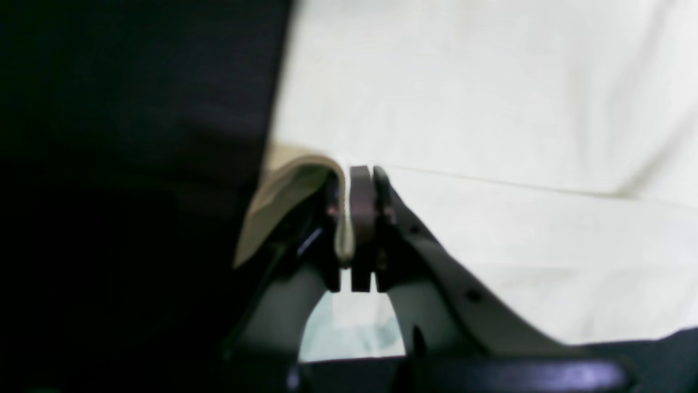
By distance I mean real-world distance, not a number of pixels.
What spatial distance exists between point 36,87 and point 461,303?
16.5 cm

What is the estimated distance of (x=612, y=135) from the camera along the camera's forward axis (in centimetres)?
17.0

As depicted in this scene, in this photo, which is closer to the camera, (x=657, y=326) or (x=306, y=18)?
(x=306, y=18)

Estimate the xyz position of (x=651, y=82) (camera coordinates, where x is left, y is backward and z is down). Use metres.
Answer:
(-0.180, -0.176, -0.071)

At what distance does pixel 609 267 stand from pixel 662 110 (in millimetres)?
102

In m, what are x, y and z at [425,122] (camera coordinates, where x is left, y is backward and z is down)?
(-0.035, -0.144, -0.037)

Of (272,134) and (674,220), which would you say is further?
(674,220)

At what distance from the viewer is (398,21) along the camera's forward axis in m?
0.139

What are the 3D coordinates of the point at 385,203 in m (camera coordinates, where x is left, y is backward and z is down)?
(-0.010, -0.094, 0.001)

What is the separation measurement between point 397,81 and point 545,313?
0.509ft

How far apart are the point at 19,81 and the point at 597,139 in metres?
0.273

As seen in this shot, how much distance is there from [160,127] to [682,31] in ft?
0.993

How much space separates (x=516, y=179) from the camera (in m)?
0.157

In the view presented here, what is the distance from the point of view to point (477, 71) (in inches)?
5.87

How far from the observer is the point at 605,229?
6.87 inches

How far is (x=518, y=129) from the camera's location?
156 mm

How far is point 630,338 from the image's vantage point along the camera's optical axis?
0.608 feet

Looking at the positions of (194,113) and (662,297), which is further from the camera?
(662,297)

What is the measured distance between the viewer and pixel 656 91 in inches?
6.97

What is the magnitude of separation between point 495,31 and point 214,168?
153 millimetres

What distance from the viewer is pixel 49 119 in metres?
0.112
